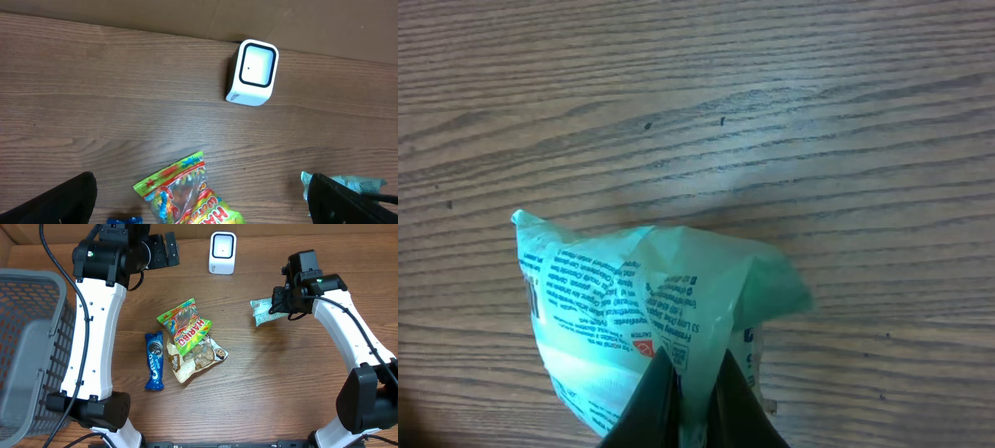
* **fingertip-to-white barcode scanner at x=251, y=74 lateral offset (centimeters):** right: 10.7
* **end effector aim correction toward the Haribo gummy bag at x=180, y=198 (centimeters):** left: 3.4, down: 22.7
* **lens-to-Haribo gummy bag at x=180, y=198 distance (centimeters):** 36.4
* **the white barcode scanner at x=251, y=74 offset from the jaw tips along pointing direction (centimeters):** 34.0
